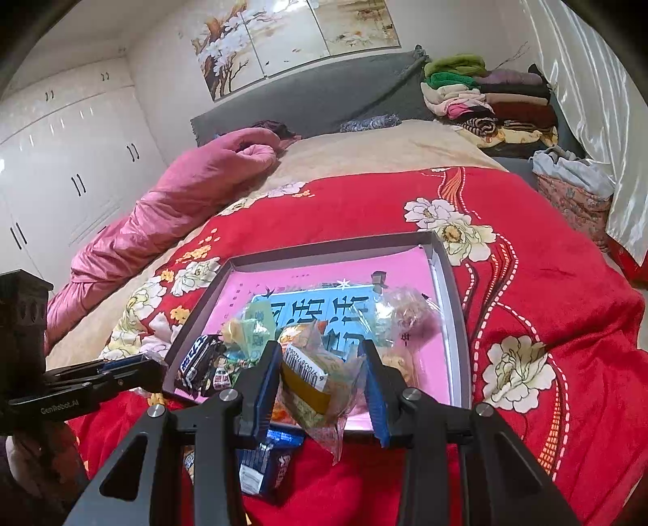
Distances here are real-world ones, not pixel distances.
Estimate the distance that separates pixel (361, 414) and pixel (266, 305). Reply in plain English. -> Approximately 139 millimeters.
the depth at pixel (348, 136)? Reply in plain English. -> About 1276 millimeters.
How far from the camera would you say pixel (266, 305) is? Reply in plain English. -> 246 millimeters from the camera.
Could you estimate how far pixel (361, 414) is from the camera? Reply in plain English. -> About 170 millimeters from the camera.
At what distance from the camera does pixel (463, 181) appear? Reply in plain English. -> The depth is 431 millimeters.
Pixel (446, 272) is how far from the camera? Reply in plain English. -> That's 229 millimeters.
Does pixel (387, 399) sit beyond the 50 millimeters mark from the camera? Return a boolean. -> true
